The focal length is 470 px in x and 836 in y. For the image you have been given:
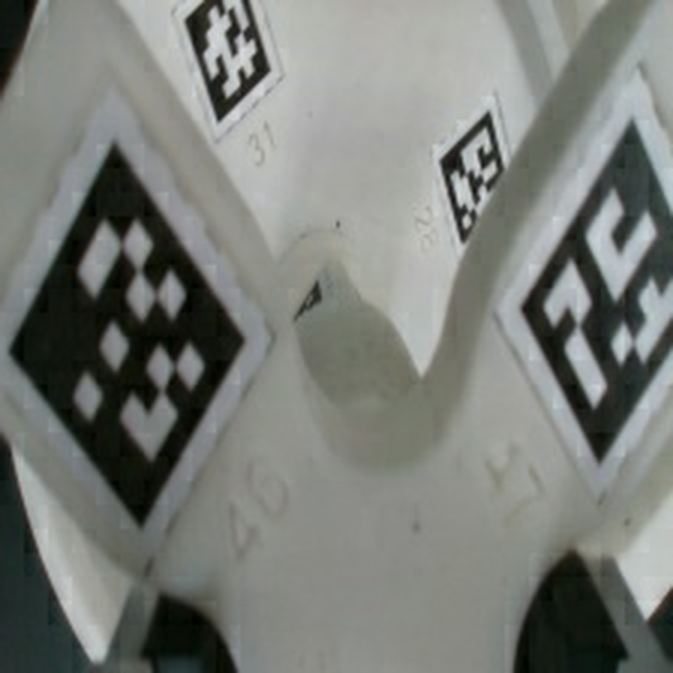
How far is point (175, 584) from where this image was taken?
0.183ft

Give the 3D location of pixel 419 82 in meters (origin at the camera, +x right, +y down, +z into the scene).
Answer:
(0.022, -0.040, 0.135)

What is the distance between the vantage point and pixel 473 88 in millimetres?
136

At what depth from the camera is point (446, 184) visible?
5.50 inches

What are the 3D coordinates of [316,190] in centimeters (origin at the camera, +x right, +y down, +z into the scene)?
(-0.7, -2.3, 13.6)

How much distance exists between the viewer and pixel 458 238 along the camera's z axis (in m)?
0.142

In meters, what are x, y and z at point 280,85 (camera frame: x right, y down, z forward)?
(-0.017, -0.038, 0.131)

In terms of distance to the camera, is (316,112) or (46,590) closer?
(316,112)

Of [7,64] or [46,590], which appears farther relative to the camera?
[46,590]

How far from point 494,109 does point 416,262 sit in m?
0.033

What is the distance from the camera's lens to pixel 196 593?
56 mm

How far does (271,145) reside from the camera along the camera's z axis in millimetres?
133

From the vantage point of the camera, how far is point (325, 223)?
13.8cm

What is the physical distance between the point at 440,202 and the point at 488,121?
1.9cm

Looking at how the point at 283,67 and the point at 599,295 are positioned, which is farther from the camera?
the point at 283,67

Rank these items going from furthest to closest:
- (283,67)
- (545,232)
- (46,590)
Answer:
(46,590) → (283,67) → (545,232)

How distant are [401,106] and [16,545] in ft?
0.528

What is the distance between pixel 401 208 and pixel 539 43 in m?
0.063

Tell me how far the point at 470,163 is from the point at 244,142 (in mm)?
65

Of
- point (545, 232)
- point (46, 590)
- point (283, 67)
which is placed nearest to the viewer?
point (545, 232)

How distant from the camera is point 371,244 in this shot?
0.460 ft

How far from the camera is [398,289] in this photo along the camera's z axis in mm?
143

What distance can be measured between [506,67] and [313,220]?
0.060 m
